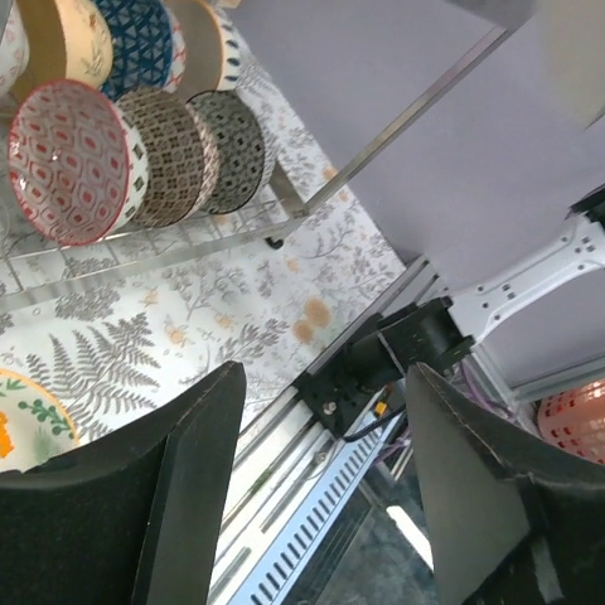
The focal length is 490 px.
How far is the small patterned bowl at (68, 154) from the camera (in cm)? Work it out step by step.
Actual size ≈ 11.4 cm
Edge pixels: (57, 82), (80, 243)
Size in pixels = √((80 − 57)² + (243 − 82)²) = 163 px
Distance from the camera = focal length × actual size / size in pixels = 490 × 11.4 / 163 = 34.3 cm
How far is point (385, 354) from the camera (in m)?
0.532
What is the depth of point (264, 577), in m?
0.416
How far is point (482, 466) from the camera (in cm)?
7.7
